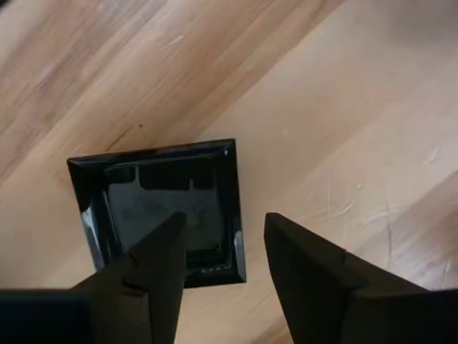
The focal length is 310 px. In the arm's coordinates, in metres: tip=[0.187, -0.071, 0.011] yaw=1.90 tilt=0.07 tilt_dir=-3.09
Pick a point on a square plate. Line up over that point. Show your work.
Square plate: at (138, 185)
Spot straight below the gripper: (223, 209)
Gap right in the picture ≈ -0.033 m
Gap up in the picture ≈ 0.010 m
Picture right, in the arm's axes = (cos(yaw), sin(yaw)) = (cos(1.90), sin(1.90)) = (-0.323, 0.946)
Picture up, in the arm's axes = (-sin(yaw), cos(yaw)) = (-0.946, -0.323)
Move = gap right × picture right + gap up × picture up = -0.033 × (-0.323, 0.946) + 0.010 × (-0.946, -0.323) = (0.001, -0.034) m
Goal = tip + move = (0.187, -0.071) + (0.001, -0.034) = (0.188, -0.105) m
Length of the move = √(0.001² + (-0.034)²) = 0.034 m
Already lined up (within 0.02 m)? 0.034 ≥ 0.02, so no
